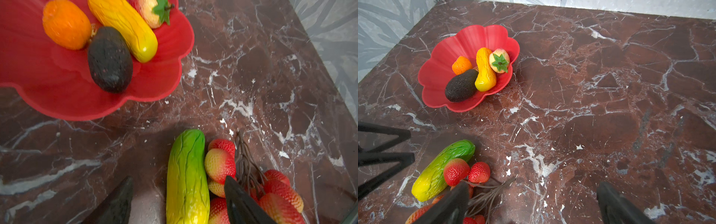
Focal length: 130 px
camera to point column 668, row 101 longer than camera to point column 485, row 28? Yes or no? No.
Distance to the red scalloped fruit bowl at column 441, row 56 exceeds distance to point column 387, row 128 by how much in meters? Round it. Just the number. 0.15
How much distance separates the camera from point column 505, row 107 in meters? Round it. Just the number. 0.30
